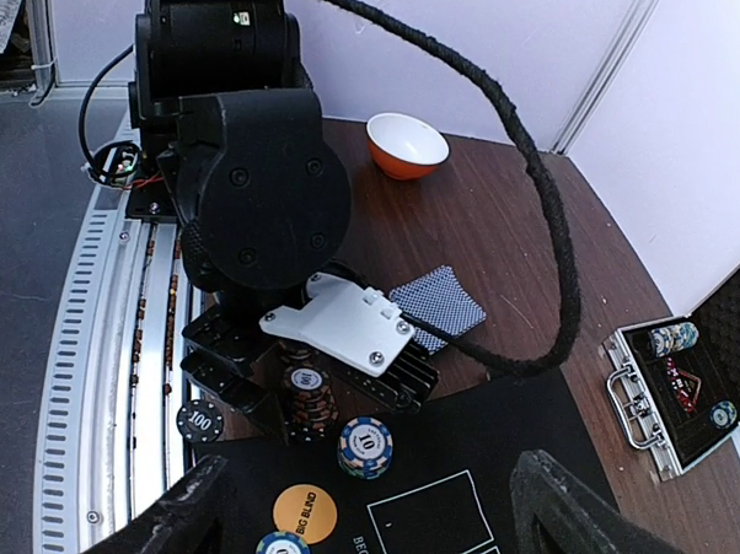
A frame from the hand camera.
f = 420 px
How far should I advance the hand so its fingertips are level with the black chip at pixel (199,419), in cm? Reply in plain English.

The along-axis distance from the fingertips to the black chip at pixel (199,419) works out to 16.1 centimeters.

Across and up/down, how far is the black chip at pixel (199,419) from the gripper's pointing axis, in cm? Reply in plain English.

To line the gripper up with the black chip at pixel (199,419) in its own frame, it should move 13.7 centimeters to the left and 15.2 centimeters down.

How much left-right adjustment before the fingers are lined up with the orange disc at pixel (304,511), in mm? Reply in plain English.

The side-to-side move that centers the gripper on the orange disc at pixel (304,511) is 50 millimeters to the left.

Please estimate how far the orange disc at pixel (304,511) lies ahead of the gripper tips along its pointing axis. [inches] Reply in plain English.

Moving straight along its axis, the tool tip reaches the level of the orange disc at pixel (304,511) after 4.4 inches.

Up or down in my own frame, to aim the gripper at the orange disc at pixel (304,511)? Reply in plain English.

For pointing at the orange disc at pixel (304,511), the required vertical shift in the tool frame is down.

